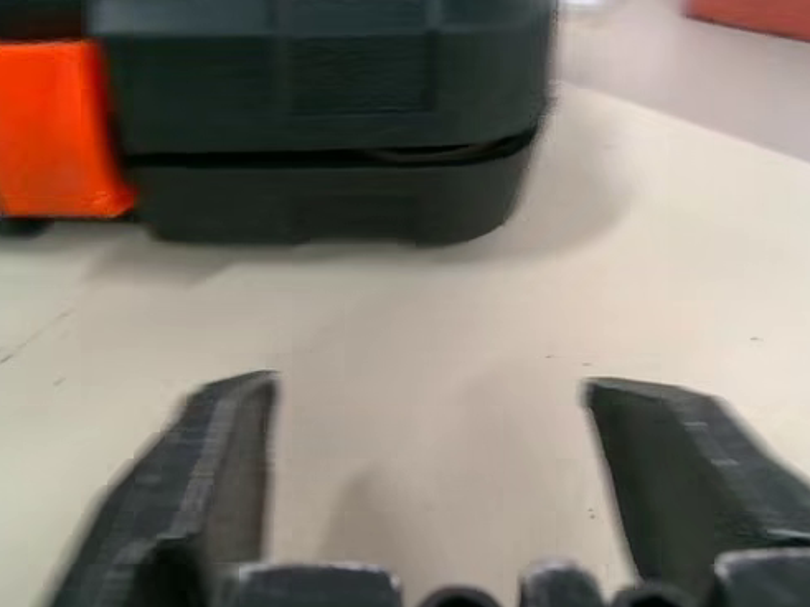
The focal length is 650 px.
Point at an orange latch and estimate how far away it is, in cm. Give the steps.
Position in the image: (28, 98)
Opposite edges: (19, 44), (59, 216)
Apparent size = √((59 − 19)² + (216 − 44)²) = 177 px
Actual size ≈ 3.9 cm
Distance from the camera = focal length × actual size / apparent size = 650 × 3.9 / 177 = 14.3 cm
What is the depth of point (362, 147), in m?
0.149
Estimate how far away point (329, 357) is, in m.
0.147
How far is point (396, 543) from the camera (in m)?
0.117
